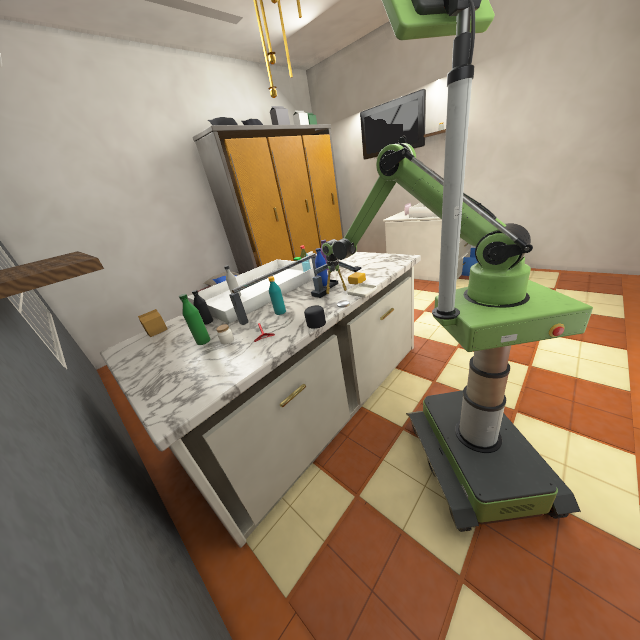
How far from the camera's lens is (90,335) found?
288.0cm

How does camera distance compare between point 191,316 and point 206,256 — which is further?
point 206,256

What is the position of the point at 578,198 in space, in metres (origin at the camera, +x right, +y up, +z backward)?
(2.790, 1.311, -2.803)

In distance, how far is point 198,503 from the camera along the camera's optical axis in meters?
1.462

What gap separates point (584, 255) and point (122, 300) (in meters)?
5.354

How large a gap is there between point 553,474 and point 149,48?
15.743 feet

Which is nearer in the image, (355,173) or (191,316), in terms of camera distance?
(191,316)

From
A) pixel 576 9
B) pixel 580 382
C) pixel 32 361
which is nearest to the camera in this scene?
pixel 32 361

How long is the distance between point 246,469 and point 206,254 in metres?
3.194

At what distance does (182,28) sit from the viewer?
2586 mm

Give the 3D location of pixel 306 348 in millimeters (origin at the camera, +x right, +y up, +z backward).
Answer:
(-132, -279, -2540)

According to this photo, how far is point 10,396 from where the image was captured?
567 mm

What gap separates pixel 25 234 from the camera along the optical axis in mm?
2386

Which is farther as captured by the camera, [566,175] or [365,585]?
[566,175]

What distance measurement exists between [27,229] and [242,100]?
9.616 feet

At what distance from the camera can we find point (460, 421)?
1270mm

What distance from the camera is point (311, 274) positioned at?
1.831 meters

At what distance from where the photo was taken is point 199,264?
11.715ft

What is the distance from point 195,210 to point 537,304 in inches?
146.23

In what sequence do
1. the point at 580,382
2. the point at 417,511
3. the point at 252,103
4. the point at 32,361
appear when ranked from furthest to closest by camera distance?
1. the point at 252,103
2. the point at 580,382
3. the point at 417,511
4. the point at 32,361

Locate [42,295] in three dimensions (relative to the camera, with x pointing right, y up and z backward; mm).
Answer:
(-2722, 240, -2547)

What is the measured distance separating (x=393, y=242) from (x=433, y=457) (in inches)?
116.59

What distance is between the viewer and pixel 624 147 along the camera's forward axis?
245.7 cm
